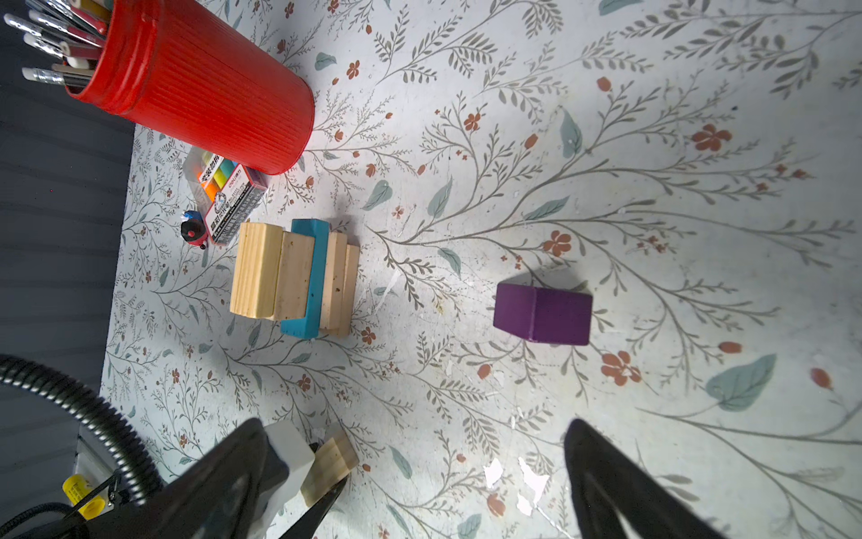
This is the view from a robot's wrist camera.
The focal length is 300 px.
Trimming the picture from its left side, which would disappear sooner: the blue block at (303, 328) or the purple block at (543, 315)?
=> the blue block
Would denying that the purple block at (543, 315) is to the left of the blue block at (303, 328) be a mistake?
=> no
